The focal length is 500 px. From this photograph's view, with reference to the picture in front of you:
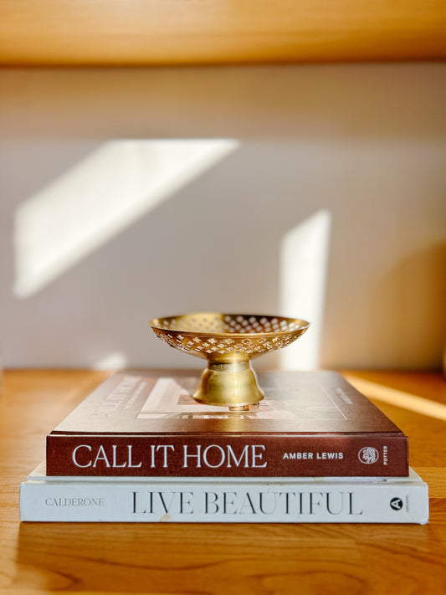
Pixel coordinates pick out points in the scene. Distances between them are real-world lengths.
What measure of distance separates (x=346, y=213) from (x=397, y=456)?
25.8 inches

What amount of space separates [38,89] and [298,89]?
1.72 ft

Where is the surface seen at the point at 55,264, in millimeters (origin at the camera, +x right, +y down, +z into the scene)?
(-347, -68, 1044)

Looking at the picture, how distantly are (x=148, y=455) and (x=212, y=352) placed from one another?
0.14 metres

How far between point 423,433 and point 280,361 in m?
0.42

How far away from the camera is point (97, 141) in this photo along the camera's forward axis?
1.02 metres

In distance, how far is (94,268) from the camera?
3.43 feet

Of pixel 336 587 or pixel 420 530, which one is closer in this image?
pixel 336 587

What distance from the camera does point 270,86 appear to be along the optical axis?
3.31 ft

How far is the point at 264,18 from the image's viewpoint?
0.81m

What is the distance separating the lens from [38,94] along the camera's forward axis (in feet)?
3.34

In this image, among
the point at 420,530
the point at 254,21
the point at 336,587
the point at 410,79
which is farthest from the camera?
the point at 410,79

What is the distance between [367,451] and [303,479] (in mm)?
64

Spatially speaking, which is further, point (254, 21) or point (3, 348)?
point (3, 348)

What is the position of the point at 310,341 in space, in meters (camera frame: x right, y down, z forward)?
(0.18, 0.09, 1.05)

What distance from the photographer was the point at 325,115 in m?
1.00

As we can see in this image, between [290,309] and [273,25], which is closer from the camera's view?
[273,25]

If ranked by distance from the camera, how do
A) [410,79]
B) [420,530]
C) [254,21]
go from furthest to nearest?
[410,79], [254,21], [420,530]

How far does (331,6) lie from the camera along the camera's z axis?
766 mm

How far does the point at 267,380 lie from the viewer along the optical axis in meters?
0.70

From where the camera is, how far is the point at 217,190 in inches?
40.5

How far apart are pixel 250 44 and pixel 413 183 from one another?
1.37ft

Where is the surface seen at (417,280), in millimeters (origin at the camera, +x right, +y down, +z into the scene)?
(398, -34, 1032)
